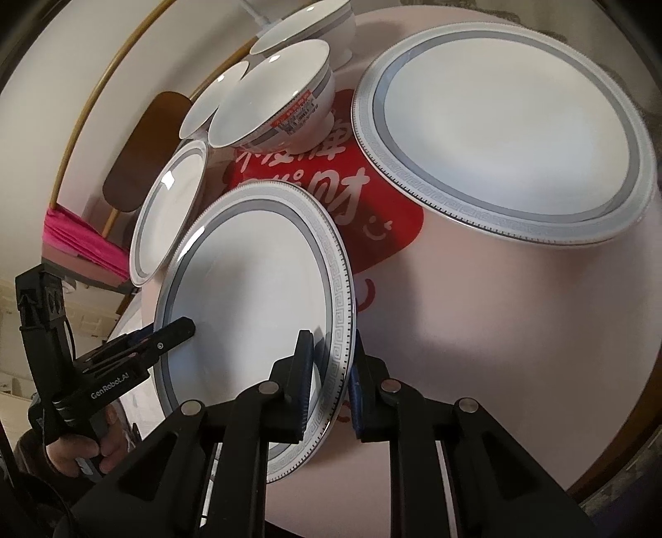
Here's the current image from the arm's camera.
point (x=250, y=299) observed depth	166 mm
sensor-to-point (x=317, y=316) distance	133 mm
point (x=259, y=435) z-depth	56 mm
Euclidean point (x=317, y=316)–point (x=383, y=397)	67 mm
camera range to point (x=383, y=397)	72 mm
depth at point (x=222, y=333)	174 mm
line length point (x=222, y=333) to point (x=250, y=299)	37 mm
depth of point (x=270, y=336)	151 mm
